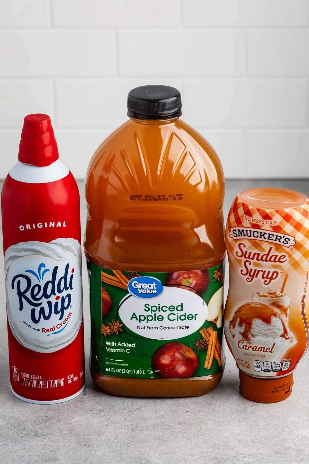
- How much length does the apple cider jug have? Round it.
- 0.26 m
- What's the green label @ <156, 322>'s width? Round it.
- 0.11 m
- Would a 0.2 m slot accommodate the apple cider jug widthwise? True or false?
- True
